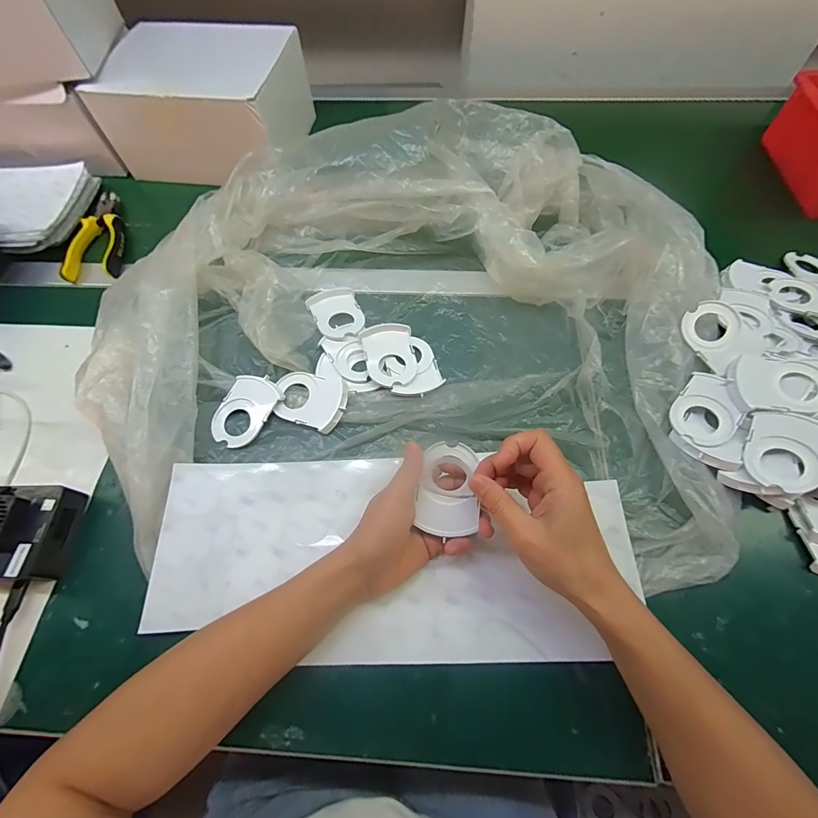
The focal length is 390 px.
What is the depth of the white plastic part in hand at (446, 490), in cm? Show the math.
Edges: (445, 443), (445, 538)
Real size ≈ 8.1 cm
Size in the image = 538 - 443 = 95 px
Depth = focal length * real size / size in the image = 390 * 8.1 / 95 = 33.3 cm
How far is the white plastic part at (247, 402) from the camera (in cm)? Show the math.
Edges: (269, 380), (227, 447)
Real size ≈ 8.2 cm
Size in the image = sqrt((269 - 227)^2 + (447 - 380)^2) = 79 px
Depth = focal length * real size / size in the image = 390 * 8.2 / 79 = 40.5 cm
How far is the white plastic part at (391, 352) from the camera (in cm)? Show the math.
Edges: (375, 326), (390, 387)
Real size ≈ 7.1 cm
Size in the image = sqrt((390 - 375)^2 + (387 - 326)^2) = 63 px
Depth = focal length * real size / size in the image = 390 * 7.1 / 63 = 44.0 cm
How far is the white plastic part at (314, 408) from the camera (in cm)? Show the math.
Edges: (273, 410), (344, 410)
Real size ≈ 7.5 cm
Size in the image = 344 - 273 = 71 px
Depth = focal length * real size / size in the image = 390 * 7.5 / 71 = 41.2 cm
